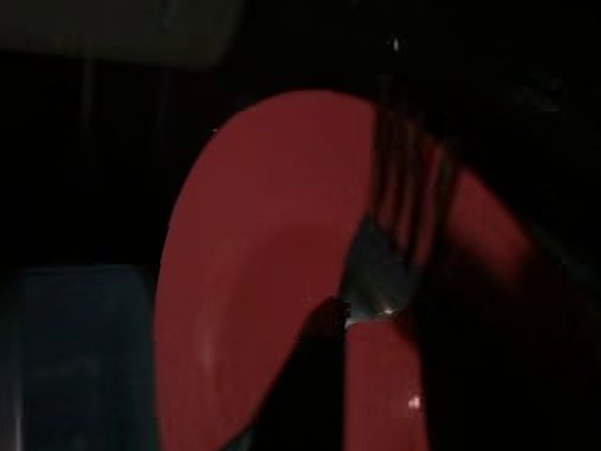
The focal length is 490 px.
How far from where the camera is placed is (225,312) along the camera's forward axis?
21.7cm

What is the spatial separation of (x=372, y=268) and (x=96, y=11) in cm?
17.1

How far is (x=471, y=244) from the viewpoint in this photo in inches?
3.42

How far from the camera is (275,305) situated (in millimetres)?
187

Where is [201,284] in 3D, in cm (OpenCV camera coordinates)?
(-4.6, 2.7, 22.9)

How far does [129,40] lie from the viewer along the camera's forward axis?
0.231 metres

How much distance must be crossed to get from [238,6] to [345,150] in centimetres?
13.4

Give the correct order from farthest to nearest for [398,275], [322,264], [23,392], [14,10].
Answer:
[23,392] > [14,10] > [322,264] > [398,275]

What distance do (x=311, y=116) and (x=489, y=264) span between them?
7.8 centimetres

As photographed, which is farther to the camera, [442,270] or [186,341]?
[186,341]

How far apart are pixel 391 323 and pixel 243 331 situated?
101mm

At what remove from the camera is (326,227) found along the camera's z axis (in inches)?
5.60

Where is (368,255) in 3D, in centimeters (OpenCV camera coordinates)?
(1.7, 0.7, 12.0)

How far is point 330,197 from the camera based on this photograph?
0.451ft

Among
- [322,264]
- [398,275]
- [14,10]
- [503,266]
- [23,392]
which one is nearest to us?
[503,266]

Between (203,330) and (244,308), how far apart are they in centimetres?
3.4

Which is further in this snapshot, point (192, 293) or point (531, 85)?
point (192, 293)

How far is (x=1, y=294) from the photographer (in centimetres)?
28.8

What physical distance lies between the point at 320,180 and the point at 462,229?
0.061 metres

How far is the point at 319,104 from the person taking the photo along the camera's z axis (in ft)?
0.458

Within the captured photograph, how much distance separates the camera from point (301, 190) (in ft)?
0.512

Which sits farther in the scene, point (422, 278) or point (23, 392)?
point (23, 392)

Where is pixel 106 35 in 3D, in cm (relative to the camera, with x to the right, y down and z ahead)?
(-8.6, -8.5, 22.6)
